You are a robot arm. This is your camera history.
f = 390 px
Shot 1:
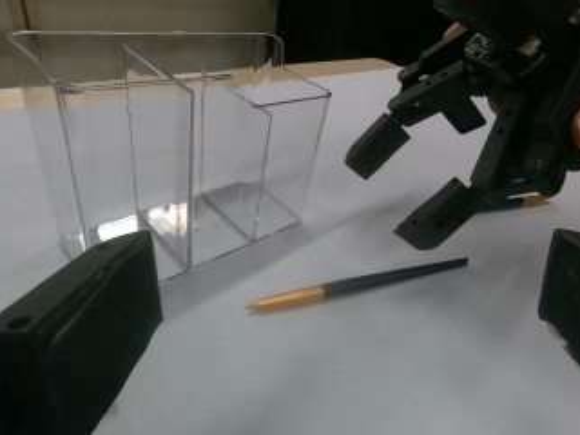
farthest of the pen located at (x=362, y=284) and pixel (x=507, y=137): the pen located at (x=362, y=284)
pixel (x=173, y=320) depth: 0.187 meters
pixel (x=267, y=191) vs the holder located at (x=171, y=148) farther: pixel (x=267, y=191)
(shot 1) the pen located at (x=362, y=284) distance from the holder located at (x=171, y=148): 0.123 meters
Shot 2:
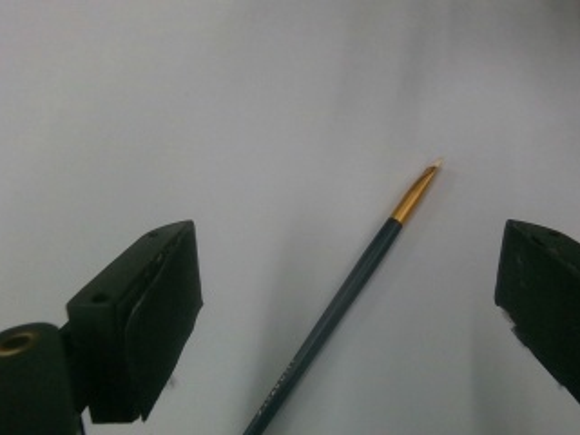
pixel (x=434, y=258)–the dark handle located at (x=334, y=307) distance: 0.051 meters
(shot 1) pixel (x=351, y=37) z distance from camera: 1.552 meters
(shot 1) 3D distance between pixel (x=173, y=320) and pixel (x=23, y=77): 0.117 meters
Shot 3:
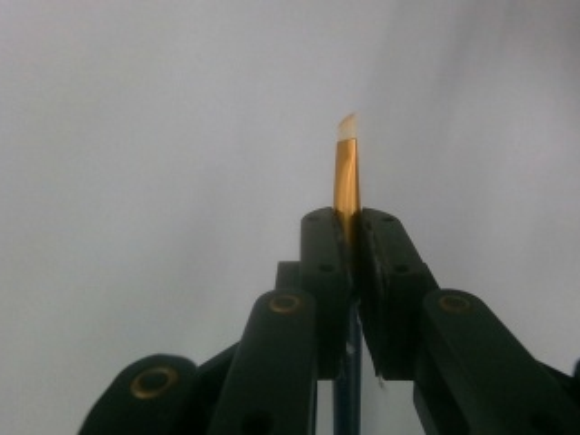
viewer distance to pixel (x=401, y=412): 0.154 meters
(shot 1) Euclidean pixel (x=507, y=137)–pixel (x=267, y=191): 0.120 meters
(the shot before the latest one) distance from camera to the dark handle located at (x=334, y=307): 0.156 meters
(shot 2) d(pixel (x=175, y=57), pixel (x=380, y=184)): 0.142 meters
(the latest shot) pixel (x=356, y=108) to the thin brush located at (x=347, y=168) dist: 0.102 meters
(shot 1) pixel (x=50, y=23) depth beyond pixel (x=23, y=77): 1.099 meters
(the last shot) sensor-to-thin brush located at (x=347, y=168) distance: 0.098 meters
